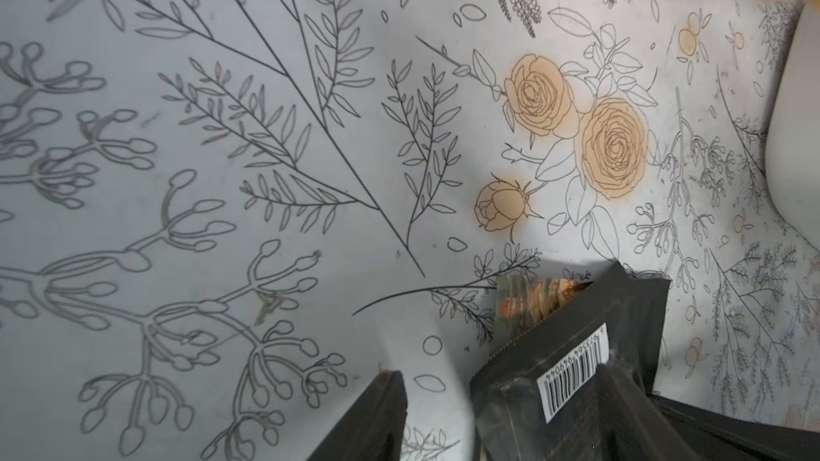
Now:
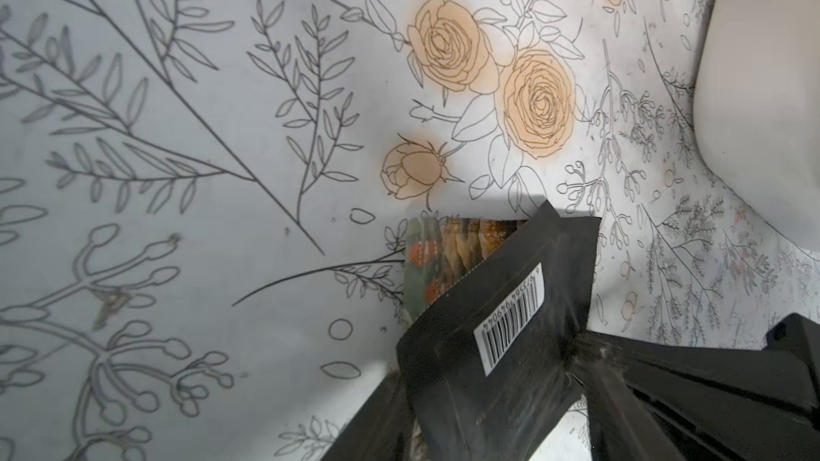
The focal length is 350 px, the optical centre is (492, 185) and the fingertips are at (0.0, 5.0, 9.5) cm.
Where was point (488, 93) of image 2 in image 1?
[569, 137]
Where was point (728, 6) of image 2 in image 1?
[803, 53]
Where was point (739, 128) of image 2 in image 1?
[818, 180]
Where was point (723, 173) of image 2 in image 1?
[797, 221]
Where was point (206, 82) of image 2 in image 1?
[350, 127]
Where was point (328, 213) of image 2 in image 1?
[430, 241]
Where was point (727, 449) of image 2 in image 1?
out of view
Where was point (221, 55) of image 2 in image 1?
[363, 105]
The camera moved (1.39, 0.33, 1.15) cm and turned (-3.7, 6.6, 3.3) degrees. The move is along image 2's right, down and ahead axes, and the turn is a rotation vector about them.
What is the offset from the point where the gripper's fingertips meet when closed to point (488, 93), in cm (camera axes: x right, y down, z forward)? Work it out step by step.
Match in image 1: (569, 137)
Lens distortion: small
Without the rotation = (569, 137) rotated by (3.7, -6.6, -3.3) degrees = (525, 112)
Disparity in x = 525 - 488 = 37 px
Pixels from centre = 525 - 492 = 33 px
Depth = (focal length * move right - pixels from centre * move ahead) / disparity = (350 * 1.39 - 33 * 1.15) / 37 = (486.5 - 37.95) / 37 = 448.55 / 37 = 12.1 cm
Right of the camera ~ -0.1 cm
Down from the camera ~ -3.0 cm
Offset = (right, down, depth) - fingertips = (-0.1, -3.0, 12.1) - (0.0, 5.0, 9.5) = (-0.1, -8.0, 2.6) cm
Between the fingers? no
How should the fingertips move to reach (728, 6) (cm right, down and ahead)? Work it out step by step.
Match in image 1: (803, 53)
Lens distortion: small, but non-square pixels can throw off triangulation
Depth ~ 18.4 cm
Right of the camera ~ 12.4 cm
Down from the camera ~ -8.8 cm
Offset = (right, down, depth) - fingertips = (12.4, -8.8, 18.4) - (0.0, 5.0, 9.5) = (12.4, -13.8, 8.9) cm
Between the fingers? no
